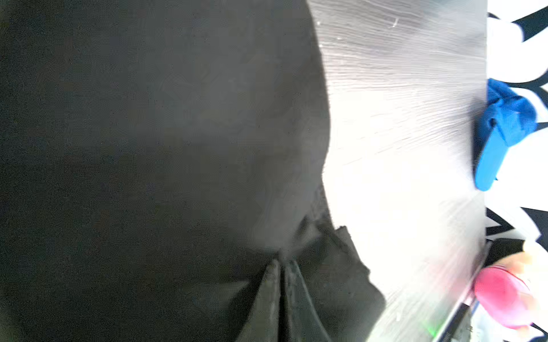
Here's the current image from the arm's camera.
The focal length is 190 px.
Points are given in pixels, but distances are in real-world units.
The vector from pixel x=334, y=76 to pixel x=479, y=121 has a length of 37.5 centimeters.
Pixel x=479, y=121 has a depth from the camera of 34.3 centimeters.
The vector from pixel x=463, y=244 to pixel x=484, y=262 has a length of 14.5 centimeters.
